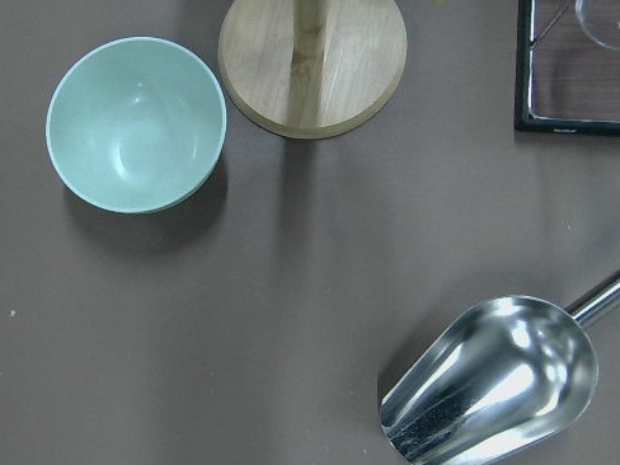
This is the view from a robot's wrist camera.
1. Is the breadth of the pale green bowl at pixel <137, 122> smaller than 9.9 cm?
No
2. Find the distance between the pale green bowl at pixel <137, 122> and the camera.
19 in
